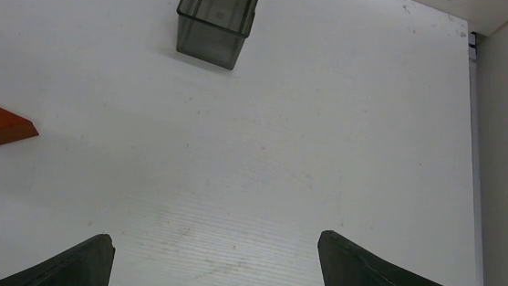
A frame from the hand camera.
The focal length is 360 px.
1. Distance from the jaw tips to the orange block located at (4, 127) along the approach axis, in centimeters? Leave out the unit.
18.0
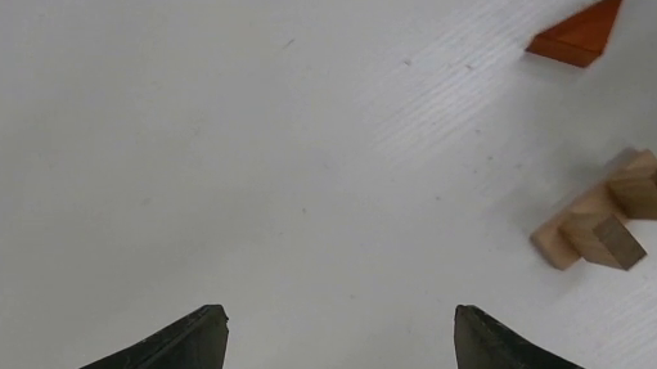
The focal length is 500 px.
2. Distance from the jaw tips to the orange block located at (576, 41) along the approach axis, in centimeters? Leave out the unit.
20.8
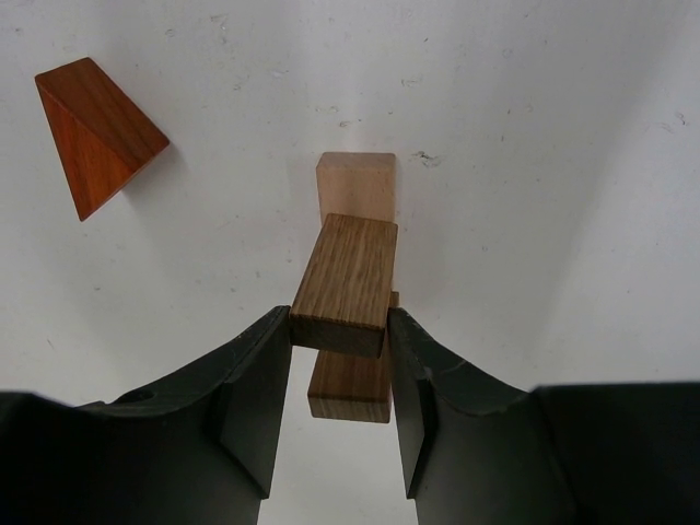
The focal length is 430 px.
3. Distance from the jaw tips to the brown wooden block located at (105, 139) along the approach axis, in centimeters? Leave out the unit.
5.2
